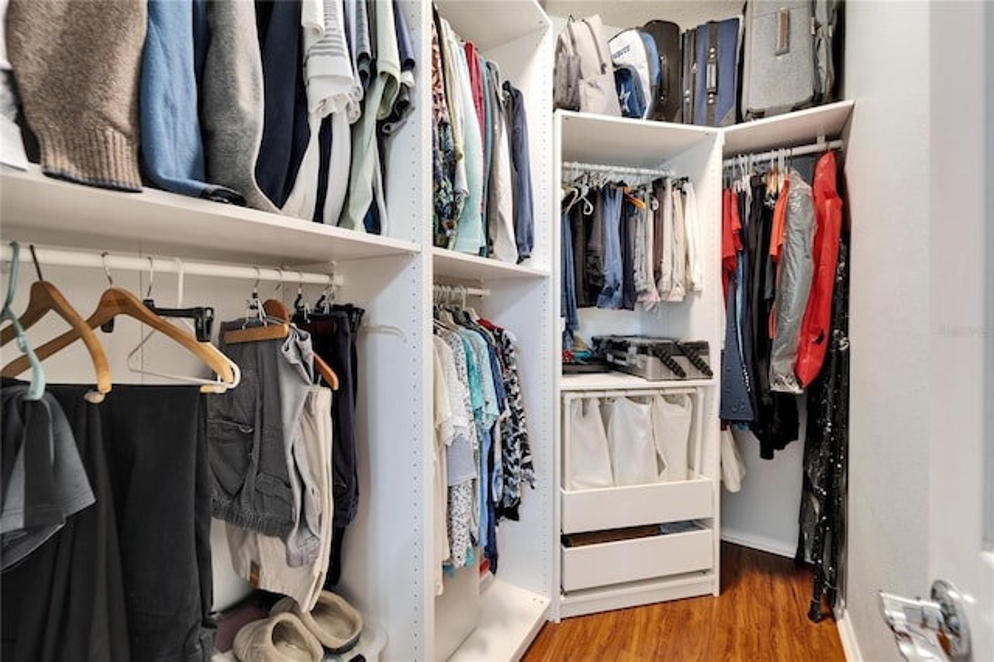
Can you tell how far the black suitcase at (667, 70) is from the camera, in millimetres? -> Close to 2262mm.
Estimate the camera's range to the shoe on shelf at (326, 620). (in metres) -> I'd estimate 1.338m.
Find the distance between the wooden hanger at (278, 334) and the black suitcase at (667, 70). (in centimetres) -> They're about 197.2cm apart.
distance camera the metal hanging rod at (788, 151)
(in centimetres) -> Close to 214.5cm.
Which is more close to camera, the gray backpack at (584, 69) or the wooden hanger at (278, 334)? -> The nearer one is the wooden hanger.
